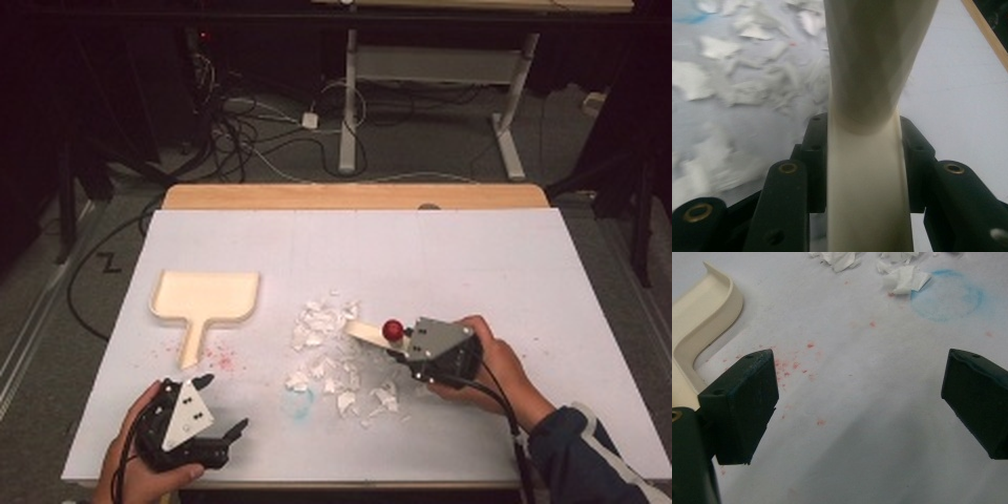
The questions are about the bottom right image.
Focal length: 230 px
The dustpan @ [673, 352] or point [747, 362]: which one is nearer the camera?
Point [747, 362].

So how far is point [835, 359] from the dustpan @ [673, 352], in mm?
118 millimetres.

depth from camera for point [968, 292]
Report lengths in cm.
14.8 centimetres.

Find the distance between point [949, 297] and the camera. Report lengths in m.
0.150 metres.

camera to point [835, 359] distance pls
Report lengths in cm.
15.1 centimetres.

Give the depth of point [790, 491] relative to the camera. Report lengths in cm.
11.7 centimetres.

